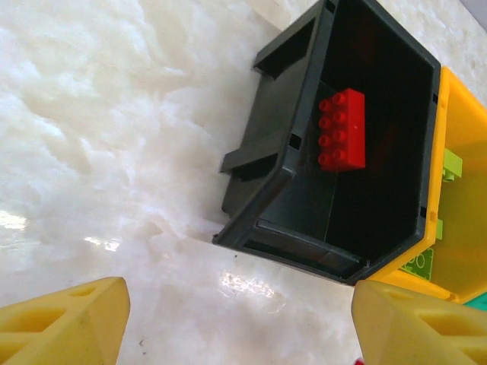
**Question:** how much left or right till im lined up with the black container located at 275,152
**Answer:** For the black container located at 275,152: 0.017 metres to the right.

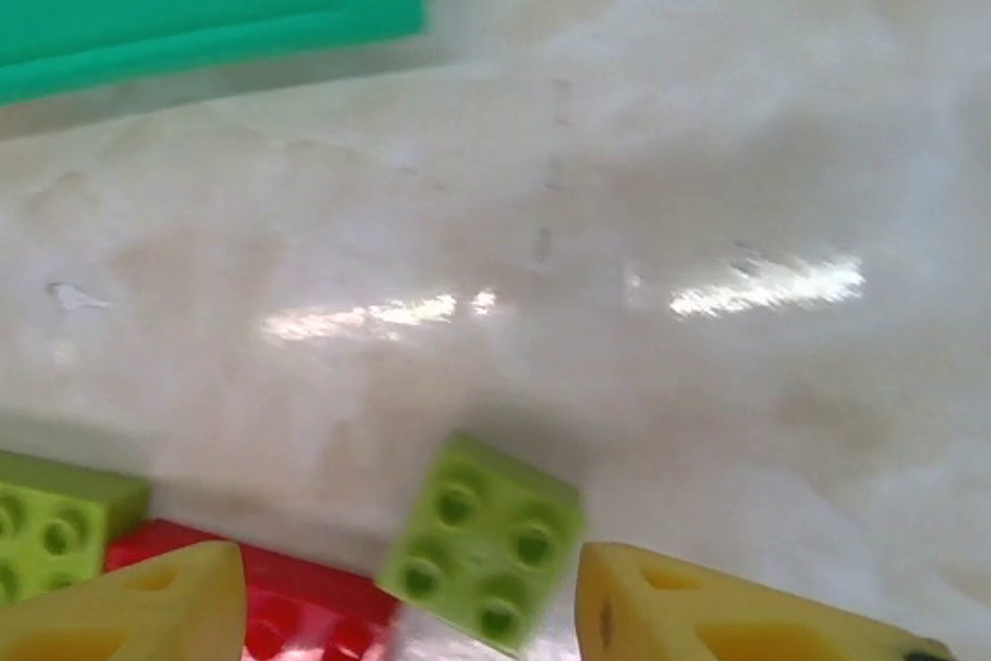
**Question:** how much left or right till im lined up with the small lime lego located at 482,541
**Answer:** For the small lime lego located at 482,541: 0.014 metres to the right.

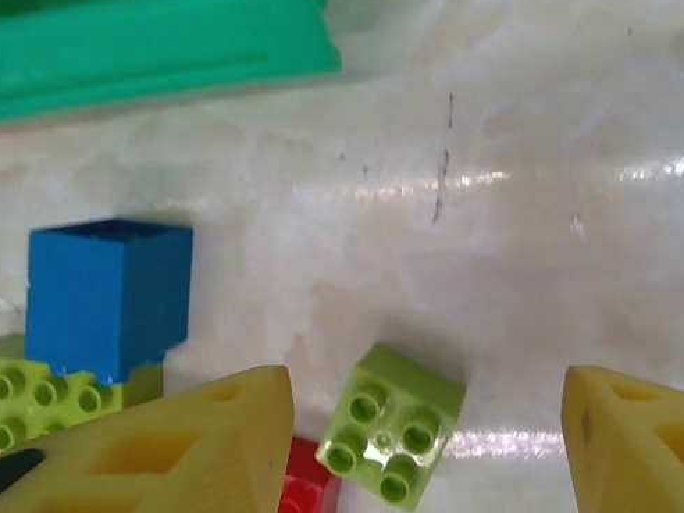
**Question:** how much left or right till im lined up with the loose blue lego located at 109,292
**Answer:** For the loose blue lego located at 109,292: 0.088 metres to the left.

